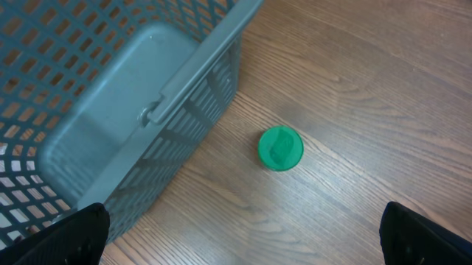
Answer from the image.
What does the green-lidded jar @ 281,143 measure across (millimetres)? Somewhere near 65 mm.
